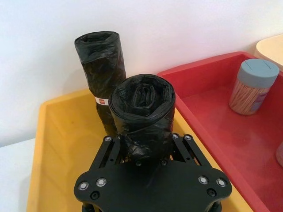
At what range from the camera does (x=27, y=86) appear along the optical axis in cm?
25.6

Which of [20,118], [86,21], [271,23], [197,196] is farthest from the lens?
[271,23]

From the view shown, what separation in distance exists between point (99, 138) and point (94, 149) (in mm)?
22

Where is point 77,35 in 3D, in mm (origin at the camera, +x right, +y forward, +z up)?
(-84, 229, 93)

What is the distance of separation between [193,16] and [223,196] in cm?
25.4

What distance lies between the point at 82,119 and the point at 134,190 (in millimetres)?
223

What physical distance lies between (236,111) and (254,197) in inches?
7.76

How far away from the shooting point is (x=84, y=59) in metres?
0.179

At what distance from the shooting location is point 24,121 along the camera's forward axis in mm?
290

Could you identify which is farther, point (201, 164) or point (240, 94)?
point (240, 94)

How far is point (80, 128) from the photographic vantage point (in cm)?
30.4

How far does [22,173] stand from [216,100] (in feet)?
1.132

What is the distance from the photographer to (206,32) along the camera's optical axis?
0.289 metres

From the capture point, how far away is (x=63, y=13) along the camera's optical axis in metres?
0.207

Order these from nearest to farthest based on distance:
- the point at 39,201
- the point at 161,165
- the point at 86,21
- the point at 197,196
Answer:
the point at 197,196, the point at 161,165, the point at 39,201, the point at 86,21

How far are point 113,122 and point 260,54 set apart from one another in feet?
0.909

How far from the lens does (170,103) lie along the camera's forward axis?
114 millimetres

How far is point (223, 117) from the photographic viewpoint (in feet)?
0.981

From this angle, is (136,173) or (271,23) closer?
(136,173)

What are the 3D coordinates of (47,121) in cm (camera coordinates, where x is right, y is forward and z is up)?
(-13.4, 24.8, -2.2)

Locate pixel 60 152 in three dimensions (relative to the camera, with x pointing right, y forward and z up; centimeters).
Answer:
(-11.7, 25.2, -6.7)

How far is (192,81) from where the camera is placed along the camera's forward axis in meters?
0.323

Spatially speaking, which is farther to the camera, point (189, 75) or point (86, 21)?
point (189, 75)
